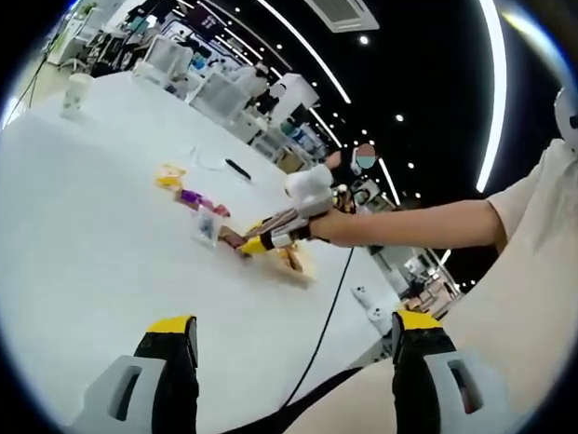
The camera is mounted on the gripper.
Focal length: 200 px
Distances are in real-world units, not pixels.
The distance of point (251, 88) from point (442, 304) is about 689 cm.
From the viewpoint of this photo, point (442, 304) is 416 cm away.
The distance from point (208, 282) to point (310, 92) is 608 cm.
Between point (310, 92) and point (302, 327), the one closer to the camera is point (302, 327).
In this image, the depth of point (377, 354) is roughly 206 cm.
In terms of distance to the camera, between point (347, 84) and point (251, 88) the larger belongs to point (347, 84).
